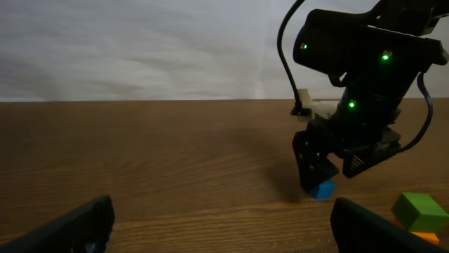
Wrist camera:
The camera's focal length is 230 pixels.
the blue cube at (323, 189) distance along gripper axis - 19.6 cm
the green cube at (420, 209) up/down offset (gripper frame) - 9.7 cm down
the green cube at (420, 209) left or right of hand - right
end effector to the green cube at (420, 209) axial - 9.7 cm
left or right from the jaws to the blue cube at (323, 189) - right
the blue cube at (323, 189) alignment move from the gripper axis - 14.9 cm right and 16.0 cm down
